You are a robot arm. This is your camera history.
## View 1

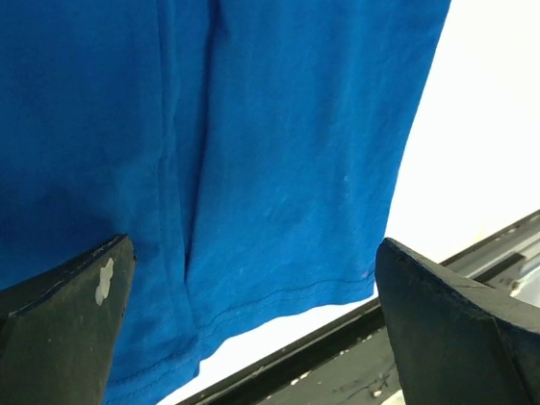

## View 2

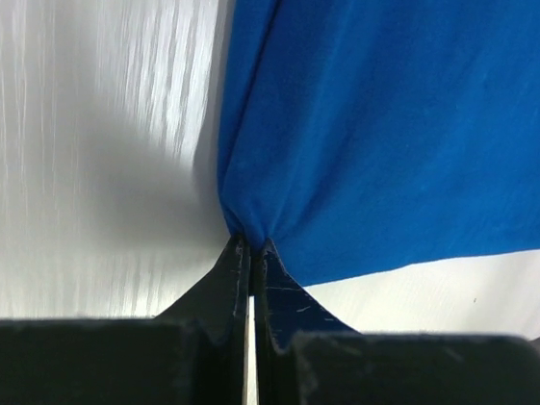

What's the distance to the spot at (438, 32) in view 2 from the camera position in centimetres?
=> 15
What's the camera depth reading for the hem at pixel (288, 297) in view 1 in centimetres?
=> 23
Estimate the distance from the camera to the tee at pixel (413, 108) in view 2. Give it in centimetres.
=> 16
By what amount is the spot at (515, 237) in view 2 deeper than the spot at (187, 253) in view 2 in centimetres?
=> 12
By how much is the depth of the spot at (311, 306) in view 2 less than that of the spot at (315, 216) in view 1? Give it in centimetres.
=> 13
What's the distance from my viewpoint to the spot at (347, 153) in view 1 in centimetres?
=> 20
